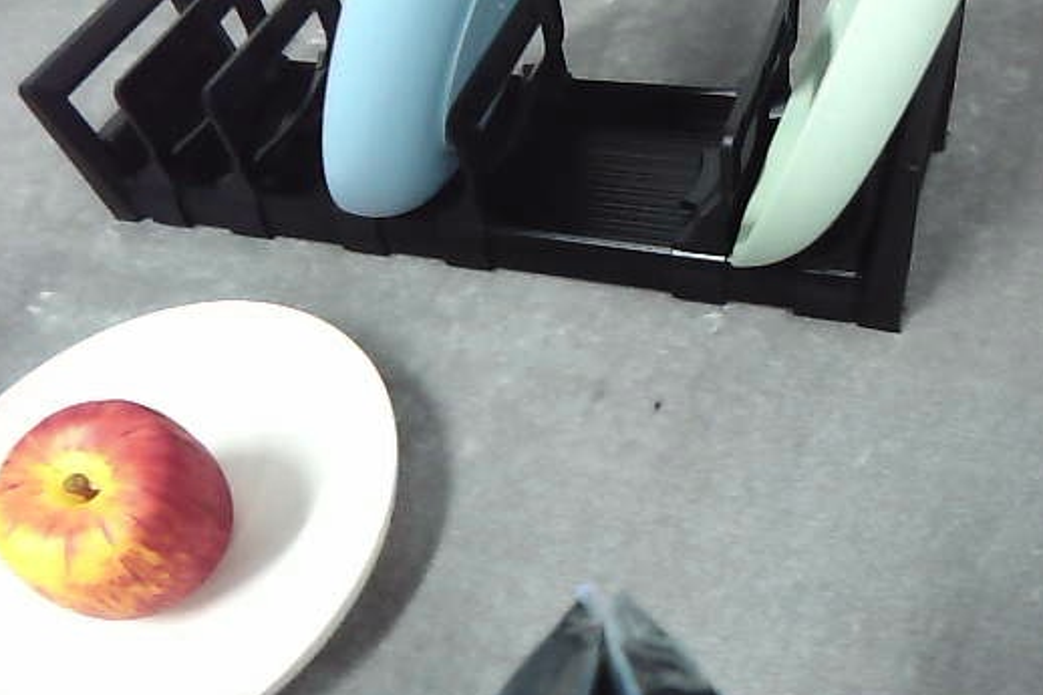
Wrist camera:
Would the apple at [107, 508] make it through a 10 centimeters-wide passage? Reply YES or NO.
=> YES.
